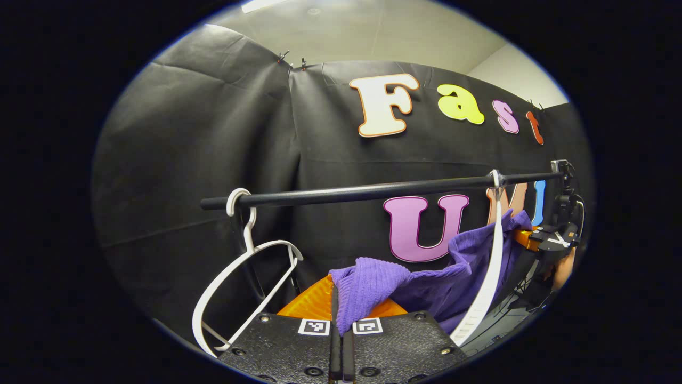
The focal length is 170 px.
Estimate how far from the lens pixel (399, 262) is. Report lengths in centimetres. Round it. 55 centimetres
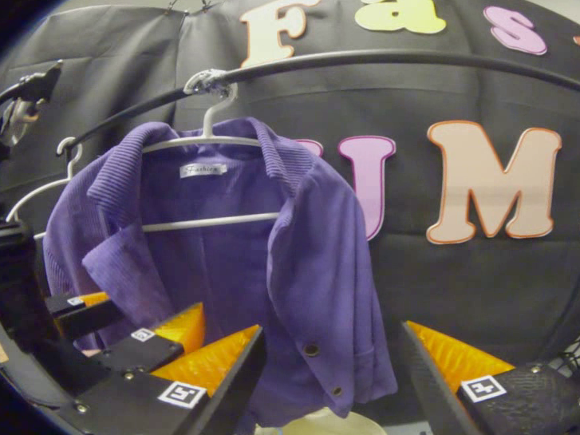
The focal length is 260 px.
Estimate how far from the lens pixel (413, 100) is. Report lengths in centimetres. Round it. 46 centimetres
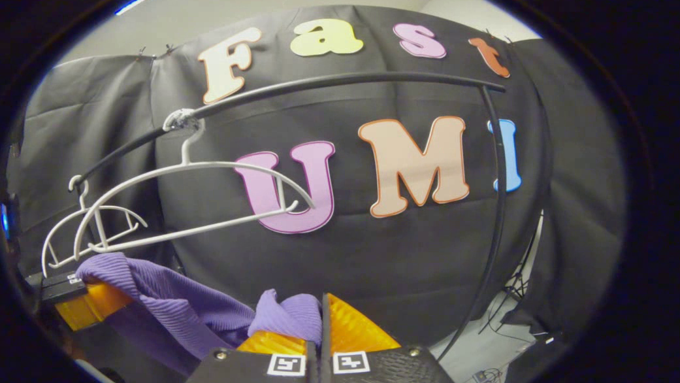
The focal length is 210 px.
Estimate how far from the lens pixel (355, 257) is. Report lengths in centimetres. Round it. 64 centimetres
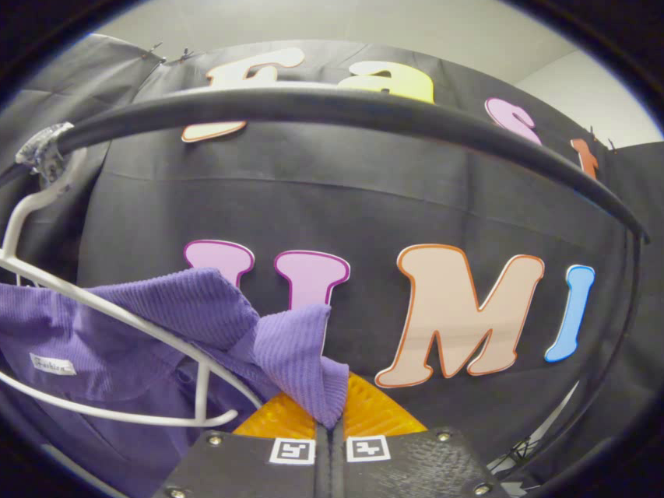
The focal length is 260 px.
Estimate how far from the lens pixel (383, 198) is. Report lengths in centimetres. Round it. 42 centimetres
